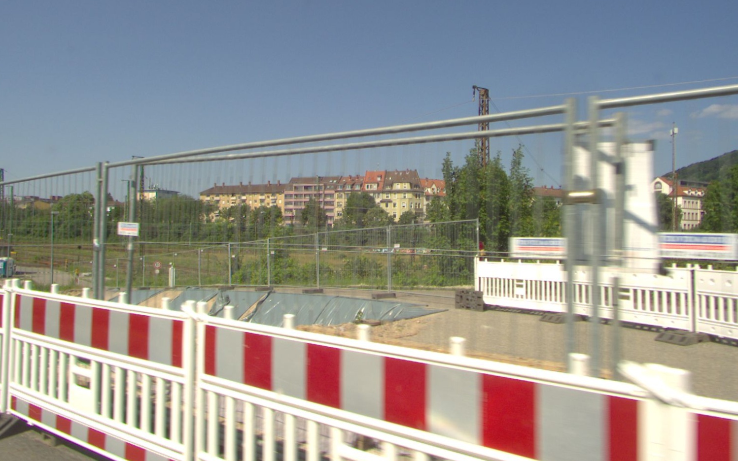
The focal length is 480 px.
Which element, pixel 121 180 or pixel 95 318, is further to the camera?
pixel 95 318

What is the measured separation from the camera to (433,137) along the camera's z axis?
8.18 feet

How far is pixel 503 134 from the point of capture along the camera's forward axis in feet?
7.67

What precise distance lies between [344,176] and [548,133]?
3.65ft

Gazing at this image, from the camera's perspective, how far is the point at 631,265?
2.09 metres

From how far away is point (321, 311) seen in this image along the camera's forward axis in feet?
45.7

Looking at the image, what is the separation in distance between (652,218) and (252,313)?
47.8 feet

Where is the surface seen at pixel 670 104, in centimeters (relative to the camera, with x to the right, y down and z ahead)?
(111, -45, 182)

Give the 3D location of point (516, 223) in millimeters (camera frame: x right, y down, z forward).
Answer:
(5398, -242, 18026)

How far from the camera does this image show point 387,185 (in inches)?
99.9

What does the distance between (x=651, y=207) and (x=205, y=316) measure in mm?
17266

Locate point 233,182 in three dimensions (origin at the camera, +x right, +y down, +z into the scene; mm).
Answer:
(-873, -294, 3086)

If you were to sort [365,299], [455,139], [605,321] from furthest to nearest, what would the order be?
[365,299] → [605,321] → [455,139]

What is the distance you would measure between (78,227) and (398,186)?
3027 millimetres

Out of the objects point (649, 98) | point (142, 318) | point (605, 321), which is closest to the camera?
point (649, 98)

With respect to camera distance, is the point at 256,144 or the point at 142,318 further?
the point at 142,318

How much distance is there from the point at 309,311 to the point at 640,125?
12910 millimetres

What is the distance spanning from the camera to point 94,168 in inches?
147

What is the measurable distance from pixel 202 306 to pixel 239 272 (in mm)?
11130

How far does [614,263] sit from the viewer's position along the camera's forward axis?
206 centimetres

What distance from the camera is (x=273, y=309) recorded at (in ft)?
50.4

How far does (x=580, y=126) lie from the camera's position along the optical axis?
2032 millimetres

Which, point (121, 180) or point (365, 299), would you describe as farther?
point (365, 299)
